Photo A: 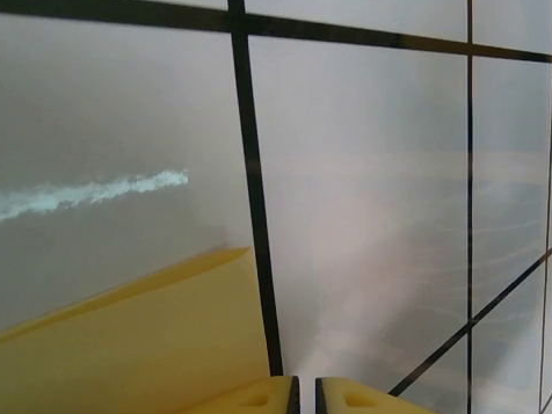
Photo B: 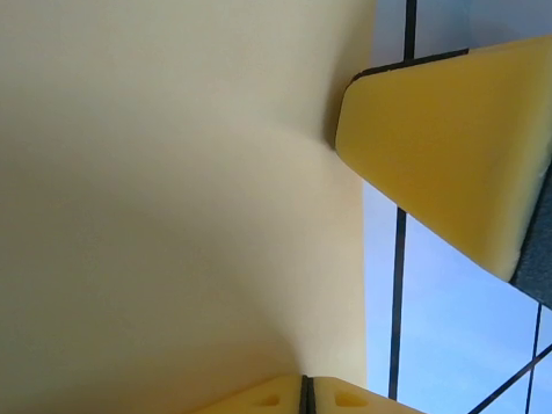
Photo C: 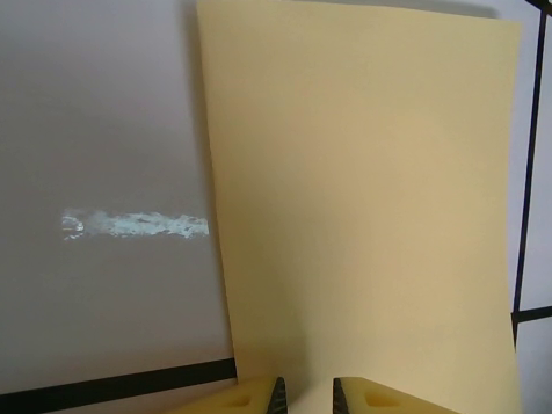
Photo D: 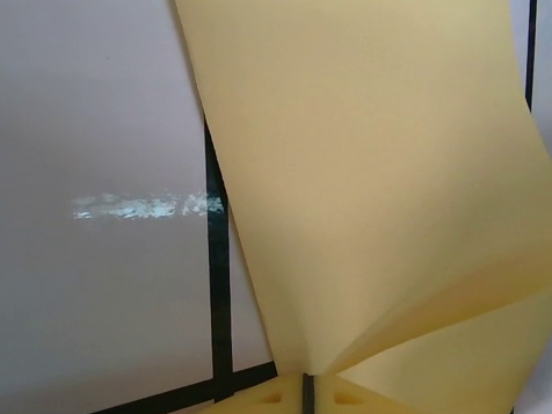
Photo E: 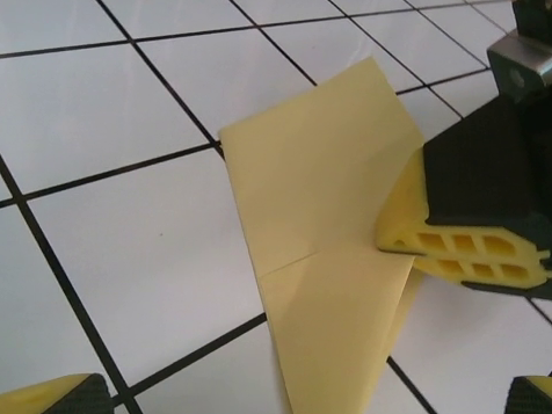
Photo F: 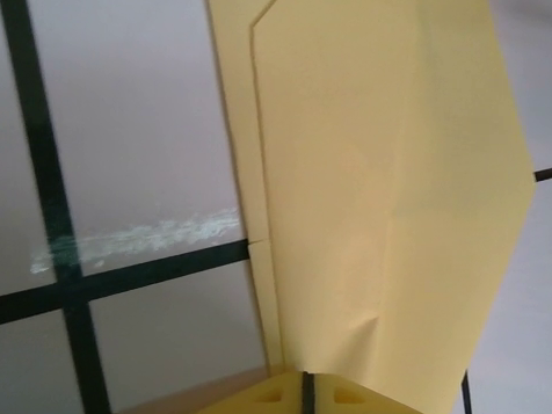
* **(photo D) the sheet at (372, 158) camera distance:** 10 centimeters
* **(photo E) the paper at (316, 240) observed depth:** 22 centimeters
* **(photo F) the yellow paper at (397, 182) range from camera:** 12 centimeters
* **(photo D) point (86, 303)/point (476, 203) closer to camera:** point (86, 303)
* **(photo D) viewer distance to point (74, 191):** 7 centimeters
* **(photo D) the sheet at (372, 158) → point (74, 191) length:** 6 centimeters
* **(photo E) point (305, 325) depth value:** 19 centimeters
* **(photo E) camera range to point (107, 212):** 21 centimeters
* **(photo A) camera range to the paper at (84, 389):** 7 centimeters
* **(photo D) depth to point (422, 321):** 11 centimeters
